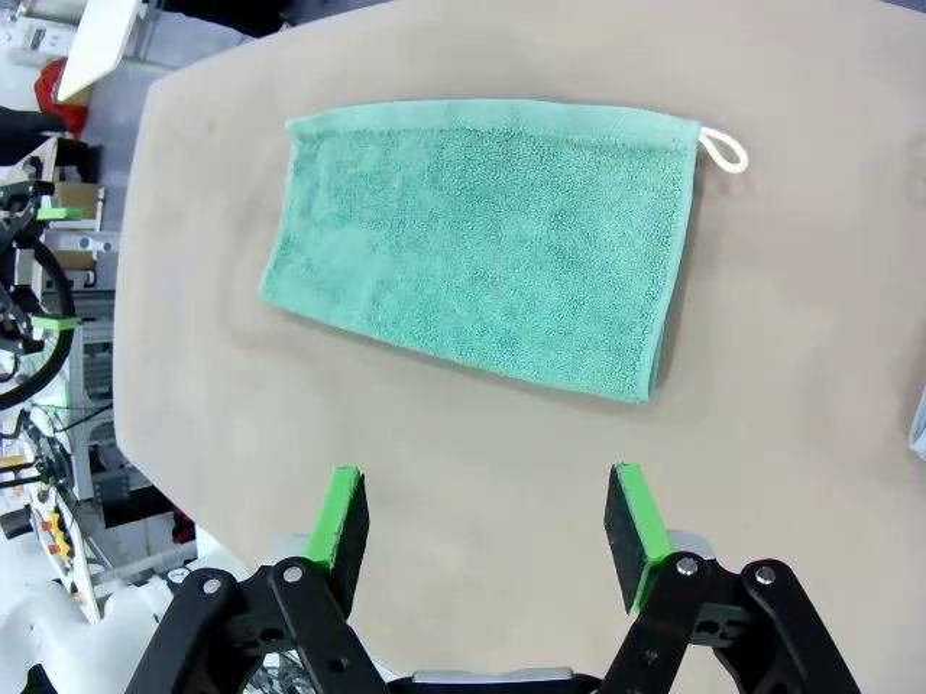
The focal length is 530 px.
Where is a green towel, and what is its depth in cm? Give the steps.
Position in the image: (502, 237)
Edge pixels: (455, 361), (500, 100)
Span in the image = √((500 − 455)² + (361 − 100)²) = 265 px
Physical span ≈ 18.7 cm
Distance from the camera = focal length × physical span ÷ span in the image = 530 × 18.7 ÷ 265 = 37.4 cm
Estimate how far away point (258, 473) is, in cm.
51.0
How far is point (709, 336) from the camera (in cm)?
28.4
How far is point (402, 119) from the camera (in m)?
0.375
